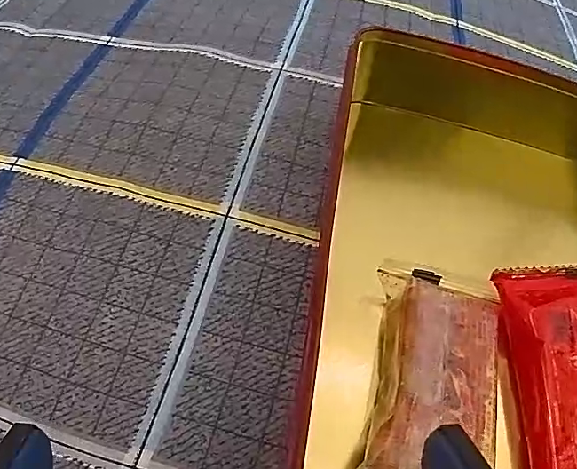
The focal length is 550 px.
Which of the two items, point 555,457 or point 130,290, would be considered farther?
point 130,290

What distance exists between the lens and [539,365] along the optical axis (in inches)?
7.21

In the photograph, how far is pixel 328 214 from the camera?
16.8 cm

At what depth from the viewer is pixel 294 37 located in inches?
12.41

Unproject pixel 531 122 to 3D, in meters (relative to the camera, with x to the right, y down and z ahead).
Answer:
(0.129, -0.061, 0.267)

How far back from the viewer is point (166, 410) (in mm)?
173

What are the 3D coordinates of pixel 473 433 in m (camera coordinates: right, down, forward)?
(0.061, 0.062, 0.160)

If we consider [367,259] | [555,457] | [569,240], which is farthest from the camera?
[569,240]

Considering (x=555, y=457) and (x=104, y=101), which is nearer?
(x=555, y=457)

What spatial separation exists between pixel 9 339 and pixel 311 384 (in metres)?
0.12

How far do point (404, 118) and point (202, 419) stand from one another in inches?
7.19

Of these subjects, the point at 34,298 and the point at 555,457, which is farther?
the point at 34,298

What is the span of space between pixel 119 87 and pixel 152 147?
0.169 feet

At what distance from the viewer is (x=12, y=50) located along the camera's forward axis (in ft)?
0.94

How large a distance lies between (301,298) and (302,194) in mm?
52

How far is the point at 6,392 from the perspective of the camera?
169mm

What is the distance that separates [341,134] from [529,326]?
100mm

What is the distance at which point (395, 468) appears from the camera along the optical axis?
15.0 cm

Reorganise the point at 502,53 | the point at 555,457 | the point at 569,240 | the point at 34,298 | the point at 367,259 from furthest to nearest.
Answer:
the point at 502,53 → the point at 569,240 → the point at 367,259 → the point at 34,298 → the point at 555,457

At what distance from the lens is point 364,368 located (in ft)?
0.63

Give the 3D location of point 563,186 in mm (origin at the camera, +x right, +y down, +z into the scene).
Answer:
(148, -28, 268)

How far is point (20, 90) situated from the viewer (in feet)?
0.87

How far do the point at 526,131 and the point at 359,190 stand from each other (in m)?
0.11
